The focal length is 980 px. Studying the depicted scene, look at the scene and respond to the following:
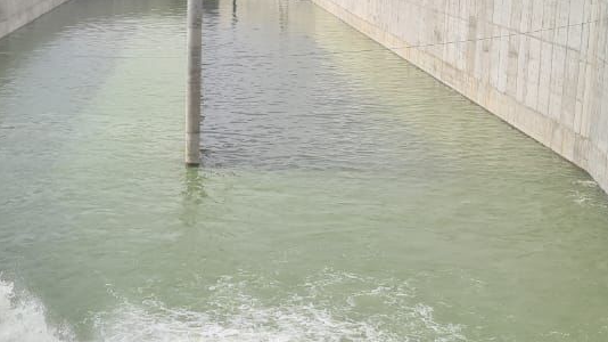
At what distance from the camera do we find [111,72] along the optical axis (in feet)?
124

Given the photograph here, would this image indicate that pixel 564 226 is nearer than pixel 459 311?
No

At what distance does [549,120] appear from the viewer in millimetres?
25293

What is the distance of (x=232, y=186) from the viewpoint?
21399 millimetres

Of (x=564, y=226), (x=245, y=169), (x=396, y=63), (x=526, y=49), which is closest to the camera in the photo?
(x=564, y=226)

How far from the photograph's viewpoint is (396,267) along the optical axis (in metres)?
16.7

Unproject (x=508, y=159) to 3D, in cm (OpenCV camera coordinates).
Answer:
(501, -31, 2447)

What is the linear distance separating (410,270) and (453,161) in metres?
8.09

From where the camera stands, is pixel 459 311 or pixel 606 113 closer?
pixel 459 311

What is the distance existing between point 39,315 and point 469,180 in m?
11.5

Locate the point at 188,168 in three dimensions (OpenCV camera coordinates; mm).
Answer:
(-2697, -69, 22731)

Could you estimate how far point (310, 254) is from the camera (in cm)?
1710

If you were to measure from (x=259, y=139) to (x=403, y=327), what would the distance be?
12498 mm

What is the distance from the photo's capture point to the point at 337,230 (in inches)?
727

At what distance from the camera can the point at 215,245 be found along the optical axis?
17475 mm

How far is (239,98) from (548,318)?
62.3 feet

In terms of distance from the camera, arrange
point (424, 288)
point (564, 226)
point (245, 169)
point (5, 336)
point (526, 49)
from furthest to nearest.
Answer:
point (526, 49) > point (245, 169) > point (564, 226) > point (424, 288) > point (5, 336)

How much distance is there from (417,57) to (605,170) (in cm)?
1903

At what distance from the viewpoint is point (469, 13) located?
32691 millimetres

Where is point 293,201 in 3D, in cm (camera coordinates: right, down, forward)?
(-24, 62, 2035)

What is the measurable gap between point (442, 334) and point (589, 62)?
418 inches

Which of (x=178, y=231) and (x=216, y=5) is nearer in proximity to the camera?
(x=178, y=231)

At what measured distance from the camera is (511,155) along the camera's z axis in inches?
977
